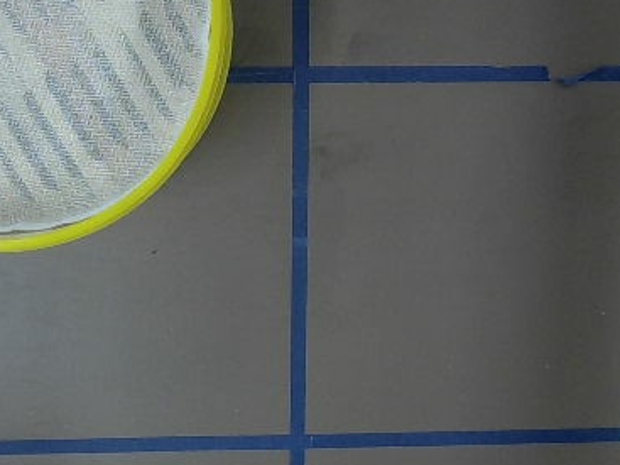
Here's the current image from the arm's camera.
Point (114, 102) or point (80, 323): which one is nearer the camera?
point (114, 102)
From this vantage point, how far off is point (159, 196) in inches? Number only.
19.1
From this vantage point, how far off is point (95, 455) in inches? Number only.
20.2
How far does the camera sit from point (235, 268) in inches? Number only.
19.6
Estimate the distance from the camera to point (242, 88). Answer in inches. Number only.
18.8
From this vantage point, how far off is point (615, 202) in inches? Number only.
20.1
